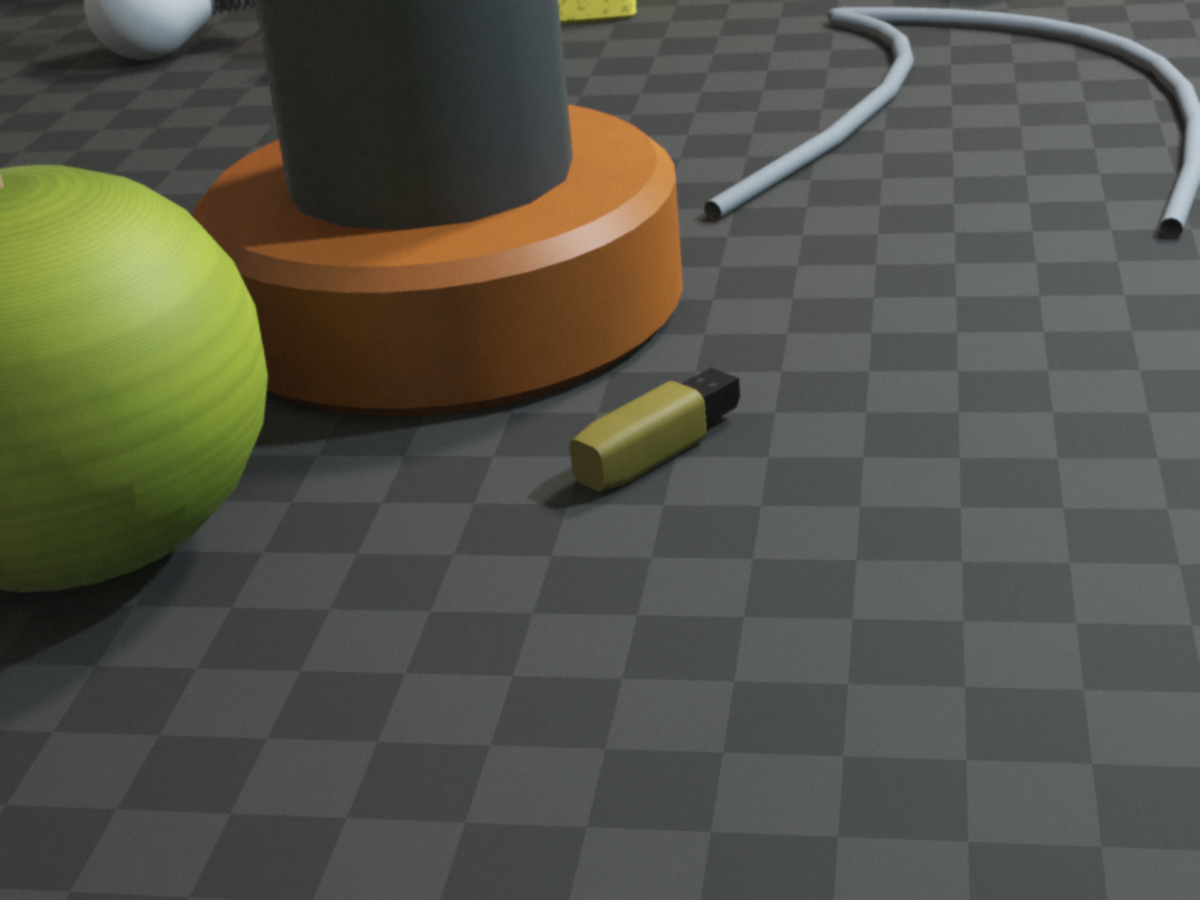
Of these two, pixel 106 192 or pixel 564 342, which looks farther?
pixel 564 342

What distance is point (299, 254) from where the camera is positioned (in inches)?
15.68

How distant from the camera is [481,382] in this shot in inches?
15.69

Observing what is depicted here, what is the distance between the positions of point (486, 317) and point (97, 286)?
0.315 feet

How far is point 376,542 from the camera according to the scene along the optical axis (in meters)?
0.36

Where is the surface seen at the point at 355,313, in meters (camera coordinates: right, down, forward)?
(-0.051, -0.028, 0.391)

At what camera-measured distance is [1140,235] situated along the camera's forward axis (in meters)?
0.46

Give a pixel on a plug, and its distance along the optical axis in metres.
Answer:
(651, 429), 0.371 metres

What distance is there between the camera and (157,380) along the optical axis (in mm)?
321

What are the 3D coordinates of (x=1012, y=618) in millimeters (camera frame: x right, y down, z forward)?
(70, 29, 322)

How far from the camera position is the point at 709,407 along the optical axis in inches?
15.10

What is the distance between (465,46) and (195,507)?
0.12m

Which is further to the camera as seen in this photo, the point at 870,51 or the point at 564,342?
the point at 870,51

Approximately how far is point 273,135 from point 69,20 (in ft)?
0.59

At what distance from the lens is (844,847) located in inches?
10.84

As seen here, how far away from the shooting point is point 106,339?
31.6 cm

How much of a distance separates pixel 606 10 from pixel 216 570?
346 mm

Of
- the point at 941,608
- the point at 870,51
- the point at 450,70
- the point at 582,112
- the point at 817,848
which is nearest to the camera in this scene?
the point at 817,848
